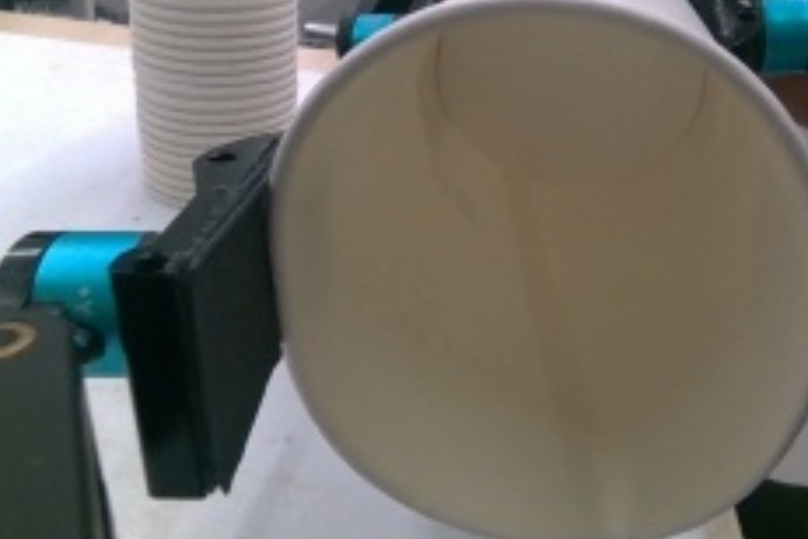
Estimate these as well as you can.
For the longest reach from an image edge to the paper cup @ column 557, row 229, should the arm enter from the left or right edge?
[1] left
[2] right
1
Relative to the paper cup, is steering to the right a move away from or toward it?
[1] toward
[2] away from
1
